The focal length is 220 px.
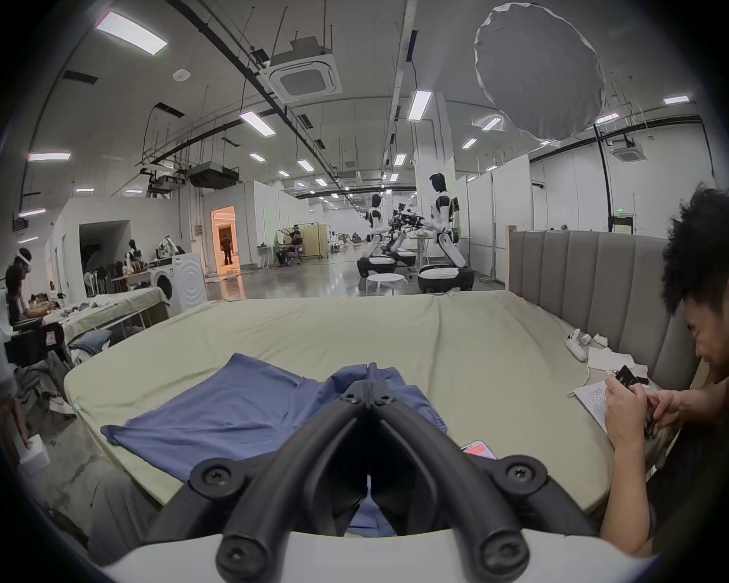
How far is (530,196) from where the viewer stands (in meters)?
1.974

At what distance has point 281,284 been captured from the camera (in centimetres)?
450.9

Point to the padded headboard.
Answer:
[590,284]

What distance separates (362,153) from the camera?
772.8 cm

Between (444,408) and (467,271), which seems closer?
(444,408)

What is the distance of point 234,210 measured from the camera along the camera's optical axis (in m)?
6.601

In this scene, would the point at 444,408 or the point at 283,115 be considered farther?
the point at 283,115

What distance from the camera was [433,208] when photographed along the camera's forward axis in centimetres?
260.5

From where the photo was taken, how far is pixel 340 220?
311.68 inches

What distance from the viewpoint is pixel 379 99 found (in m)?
5.104

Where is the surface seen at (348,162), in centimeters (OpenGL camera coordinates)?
(-66.0, 515.1, -787.5)

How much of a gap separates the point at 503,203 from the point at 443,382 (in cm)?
324.9

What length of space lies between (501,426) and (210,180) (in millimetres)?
8256

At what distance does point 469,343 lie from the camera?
60.7 cm

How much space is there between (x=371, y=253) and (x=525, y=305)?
11.571ft

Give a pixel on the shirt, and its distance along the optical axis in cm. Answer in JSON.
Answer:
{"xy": [235, 412], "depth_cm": 35.3}

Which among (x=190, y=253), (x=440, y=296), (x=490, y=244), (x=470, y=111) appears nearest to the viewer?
(x=440, y=296)

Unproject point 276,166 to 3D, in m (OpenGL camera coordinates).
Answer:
(-3.554, 5.010, -7.548)

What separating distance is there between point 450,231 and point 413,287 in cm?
104.8
